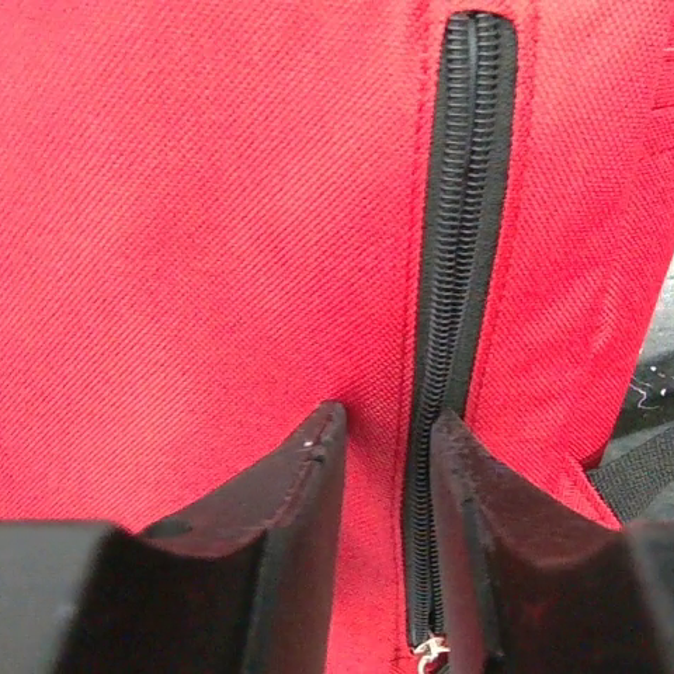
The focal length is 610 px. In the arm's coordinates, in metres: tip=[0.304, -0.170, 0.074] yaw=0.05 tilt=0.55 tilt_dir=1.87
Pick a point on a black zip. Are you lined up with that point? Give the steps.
Black zip: at (478, 69)
Spot straight below the gripper: (385, 414)
Offset right in the picture ≈ 0.019 m
Offset up in the picture ≈ 0.076 m
Picture right, in the arm's axes = (cos(yaw), sin(yaw)) = (cos(0.05), sin(0.05)) = (0.999, 0.050)
Picture up, in the arm's axes = (-sin(yaw), cos(yaw)) = (-0.050, 0.999)
Move = offset right * picture right + offset up * picture up = 0.019 * (0.999, 0.050) + 0.076 * (-0.050, 0.999) = (0.015, 0.077) m
Goal = tip + move = (0.304, -0.170) + (0.015, 0.077) = (0.319, -0.093) m
Length of the move = sqrt(0.015^2 + 0.077^2) = 0.078 m
Lined up (within 0.02 m)? 0.078 >= 0.02, so no
